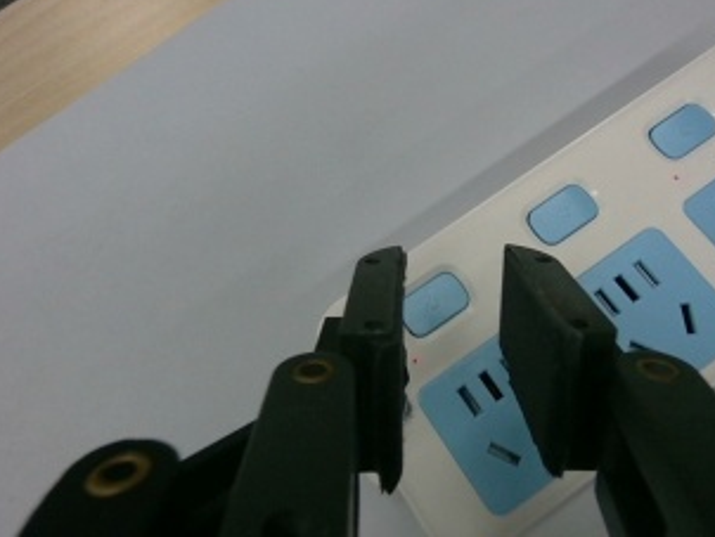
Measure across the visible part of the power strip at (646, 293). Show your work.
Real size ≈ 6.9 cm
Edge pixels: (547, 162), (714, 383)
Size in the image = √((714 − 547)² + (383 − 162)²) = 277 px
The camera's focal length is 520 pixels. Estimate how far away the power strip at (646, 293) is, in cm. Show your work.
Depth = focal length × real size ÷ size in the image = 520 × 6.9 ÷ 277 = 13.0 cm
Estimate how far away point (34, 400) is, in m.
0.168
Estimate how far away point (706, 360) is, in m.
0.123
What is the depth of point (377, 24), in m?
0.202
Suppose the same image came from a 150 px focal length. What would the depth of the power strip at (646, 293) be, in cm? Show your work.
Depth = focal length × real size ÷ size in the image = 150 × 6.9 ÷ 277 = 3.7 cm
